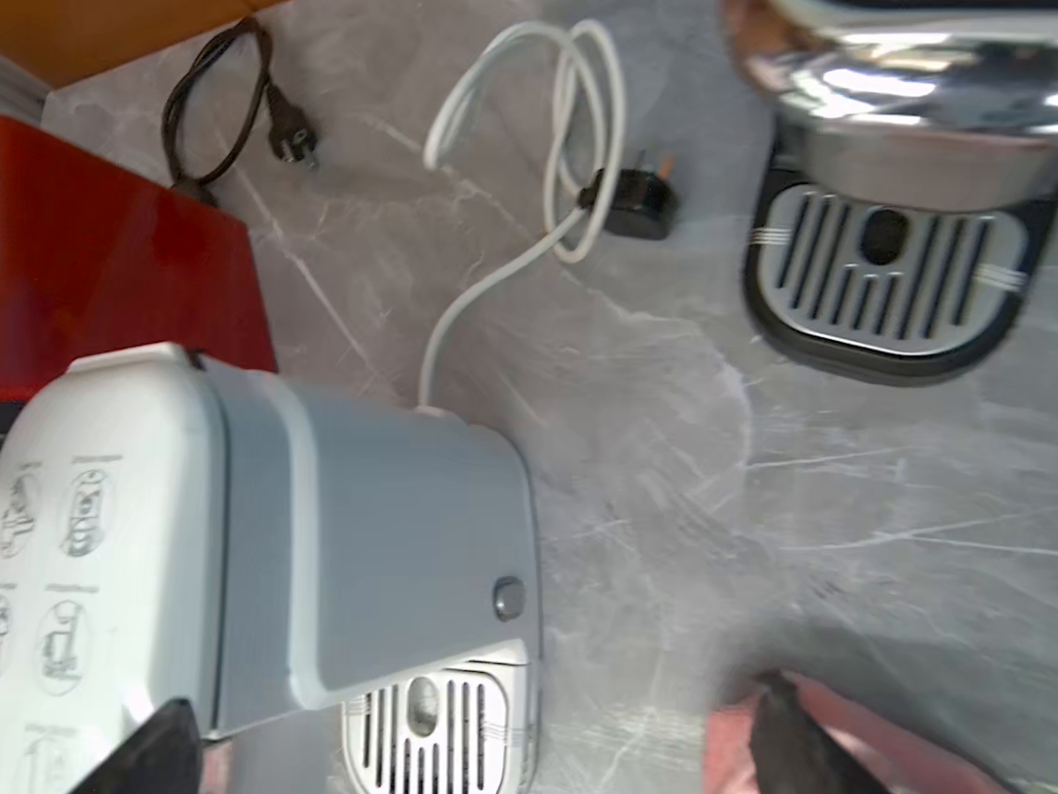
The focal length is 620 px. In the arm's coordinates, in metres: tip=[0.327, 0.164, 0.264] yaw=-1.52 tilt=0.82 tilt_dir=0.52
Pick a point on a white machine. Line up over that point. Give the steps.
White machine: pixel (254, 546)
Where the gripper would land: (702, 601)
Gap right in the picture ≈ -0.099 m
Gap up in the picture ≈ 0.025 m
Picture right, in the arm's axes = (cos(yaw), sin(yaw)) = (cos(-1.52), sin(-1.52)) = (0.051, -0.999)
Picture up, in the arm's axes = (-sin(yaw), cos(yaw)) = (0.999, 0.051)
Move = gap right · picture right + gap up · picture up = -0.099 · (0.051, -0.999) + 0.025 · (0.999, 0.051) = (0.020, 0.100) m
New position = tip + move = (0.327, 0.164) + (0.020, 0.100) = (0.347, 0.264) m
Distance to move = √(0.020² + 0.100²) = 0.102 m
Lined up before moving (within 0.02 m)? 0.102 ≥ 0.02, so no
